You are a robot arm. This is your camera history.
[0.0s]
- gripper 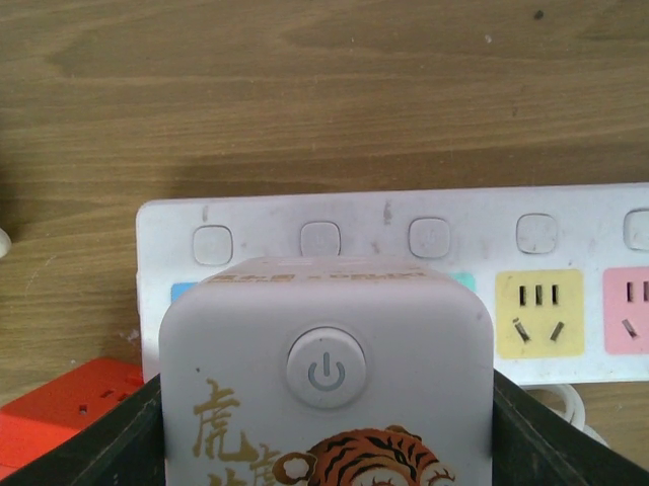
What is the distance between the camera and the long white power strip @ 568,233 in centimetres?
15.2
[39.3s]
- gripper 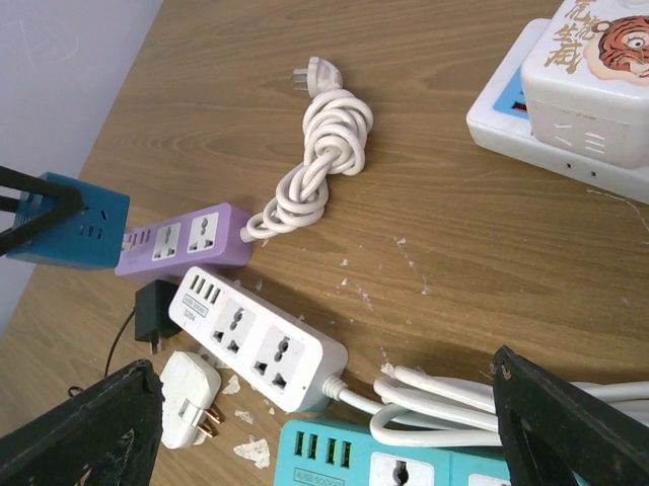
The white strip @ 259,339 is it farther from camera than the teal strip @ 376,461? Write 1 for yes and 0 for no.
1
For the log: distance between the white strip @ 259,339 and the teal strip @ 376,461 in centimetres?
10.9
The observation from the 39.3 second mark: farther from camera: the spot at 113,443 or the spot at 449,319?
spot at 449,319
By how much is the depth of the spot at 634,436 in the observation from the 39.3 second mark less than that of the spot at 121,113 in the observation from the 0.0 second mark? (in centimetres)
12.2
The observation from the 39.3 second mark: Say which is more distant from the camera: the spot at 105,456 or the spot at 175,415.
spot at 175,415
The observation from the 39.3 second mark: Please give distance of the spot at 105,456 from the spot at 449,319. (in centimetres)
20.2
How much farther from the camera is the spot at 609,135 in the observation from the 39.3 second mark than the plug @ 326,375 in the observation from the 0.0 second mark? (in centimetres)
10.7
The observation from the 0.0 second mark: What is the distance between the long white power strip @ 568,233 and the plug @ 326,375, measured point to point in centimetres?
13.2
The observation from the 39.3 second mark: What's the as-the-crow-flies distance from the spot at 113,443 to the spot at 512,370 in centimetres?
8.3
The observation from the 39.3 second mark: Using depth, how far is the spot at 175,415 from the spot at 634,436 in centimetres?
31.7
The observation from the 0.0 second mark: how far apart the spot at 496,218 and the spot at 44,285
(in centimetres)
20.2
